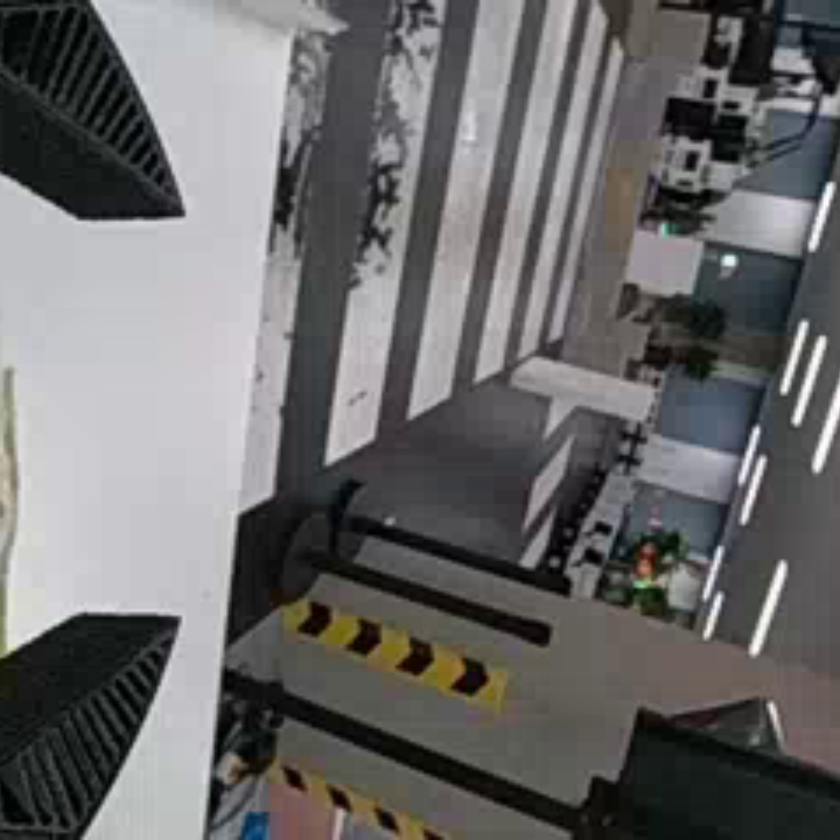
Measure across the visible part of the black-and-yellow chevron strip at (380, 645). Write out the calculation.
Actual size: about 78.7 cm
Opposite edges: (285, 609), (504, 692)
Size in the image = sqrt((504 - 285)^2 + (692 - 609)^2) = 234 px
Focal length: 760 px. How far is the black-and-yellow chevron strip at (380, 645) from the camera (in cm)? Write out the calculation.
Distance = focal length * actual size / size in the image = 760 * 78.7 / 234 = 255.6 cm
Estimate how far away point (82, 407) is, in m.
0.460
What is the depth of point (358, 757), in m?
2.598
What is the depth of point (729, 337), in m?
13.579
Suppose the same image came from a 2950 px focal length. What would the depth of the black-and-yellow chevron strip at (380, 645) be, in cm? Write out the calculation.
Distance = focal length * actual size / size in the image = 2950 * 78.7 / 234 = 992.2 cm
